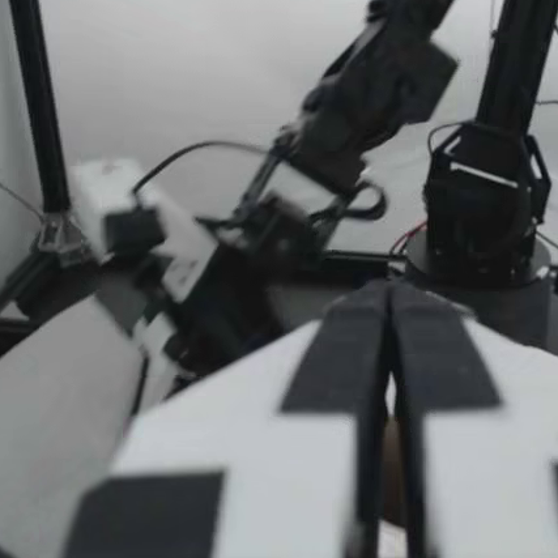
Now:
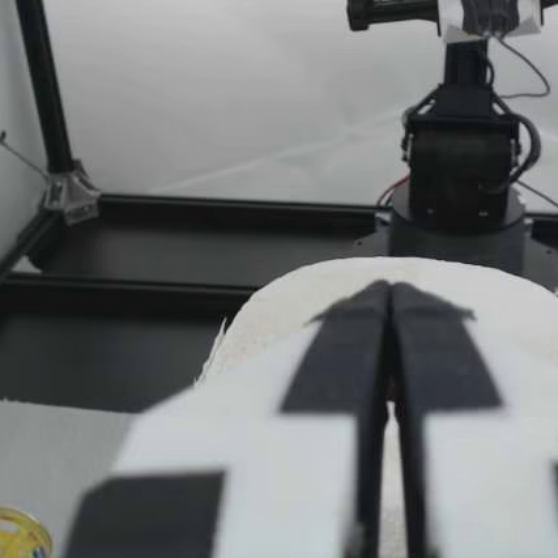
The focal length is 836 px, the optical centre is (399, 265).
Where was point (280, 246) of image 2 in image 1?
[285, 295]
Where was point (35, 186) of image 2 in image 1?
[29, 226]
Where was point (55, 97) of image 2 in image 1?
[53, 132]
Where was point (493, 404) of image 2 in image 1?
on the gripper
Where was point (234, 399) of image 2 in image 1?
on the gripper
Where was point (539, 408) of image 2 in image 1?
on the gripper
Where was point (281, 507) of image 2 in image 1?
on the gripper
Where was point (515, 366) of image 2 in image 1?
on the gripper
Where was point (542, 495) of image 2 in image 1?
on the gripper
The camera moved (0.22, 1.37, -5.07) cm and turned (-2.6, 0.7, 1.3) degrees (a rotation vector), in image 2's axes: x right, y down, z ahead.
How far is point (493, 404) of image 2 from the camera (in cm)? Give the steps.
In image 1: it moves with the camera, so can't triangulate
Depth ≈ 7.5 cm
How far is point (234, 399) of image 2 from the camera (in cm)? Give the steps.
In image 1: it moves with the camera, so can't triangulate
Depth ≈ 7.6 cm
